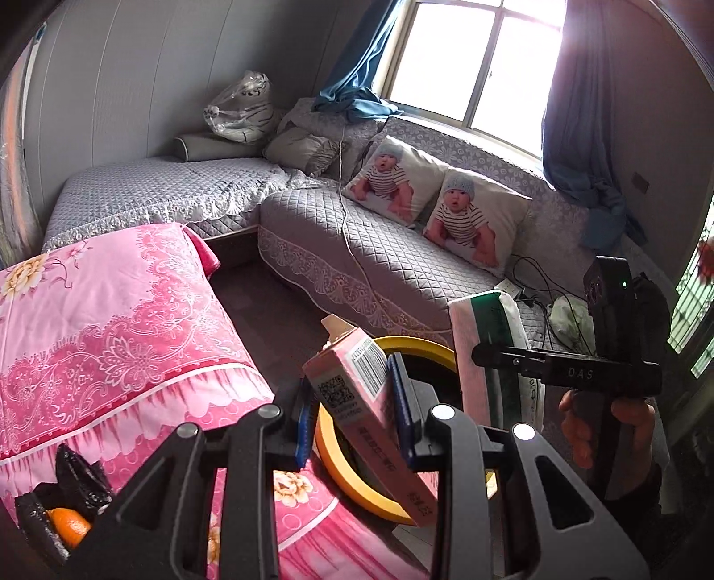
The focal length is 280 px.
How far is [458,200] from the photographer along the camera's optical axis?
41.32 inches

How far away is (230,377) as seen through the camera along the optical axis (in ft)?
0.85

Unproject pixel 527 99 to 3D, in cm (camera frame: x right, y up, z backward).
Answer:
(108.0, 120.9, -116.7)

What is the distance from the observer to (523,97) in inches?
46.33

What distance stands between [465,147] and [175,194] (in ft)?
4.40

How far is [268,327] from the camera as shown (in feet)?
3.50

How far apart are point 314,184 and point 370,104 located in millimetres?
706

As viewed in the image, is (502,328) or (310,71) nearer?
(502,328)

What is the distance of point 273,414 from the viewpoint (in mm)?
75

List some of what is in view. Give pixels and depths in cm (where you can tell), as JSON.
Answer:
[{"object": "orange", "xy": [67, 522]}, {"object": "yellow-rimmed bin", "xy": [330, 450], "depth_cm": 24.3}, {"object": "pink carton", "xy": [357, 392], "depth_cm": 9.4}, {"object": "pink floral cloth", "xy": [103, 325]}, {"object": "grey quilted corner sofa", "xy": [393, 250], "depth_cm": 88.9}]

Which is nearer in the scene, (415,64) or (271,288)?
(271,288)

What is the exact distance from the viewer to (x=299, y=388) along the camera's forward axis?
92 millimetres

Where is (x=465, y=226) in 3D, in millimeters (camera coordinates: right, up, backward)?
(440, 257, -1032)

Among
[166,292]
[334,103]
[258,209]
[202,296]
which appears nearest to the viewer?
[166,292]

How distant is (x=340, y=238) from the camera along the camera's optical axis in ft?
2.87

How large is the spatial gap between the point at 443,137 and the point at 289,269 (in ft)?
3.36

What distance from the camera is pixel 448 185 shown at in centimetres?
110.0

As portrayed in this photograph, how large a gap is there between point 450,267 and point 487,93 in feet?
4.51
